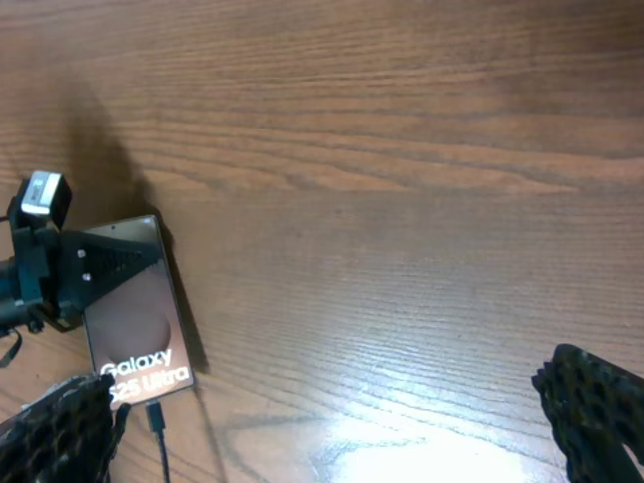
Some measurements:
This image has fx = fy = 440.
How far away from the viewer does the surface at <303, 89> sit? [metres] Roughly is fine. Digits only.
0.36
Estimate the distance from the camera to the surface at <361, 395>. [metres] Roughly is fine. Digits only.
0.33
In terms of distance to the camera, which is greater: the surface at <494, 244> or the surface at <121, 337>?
surface at <121, 337>
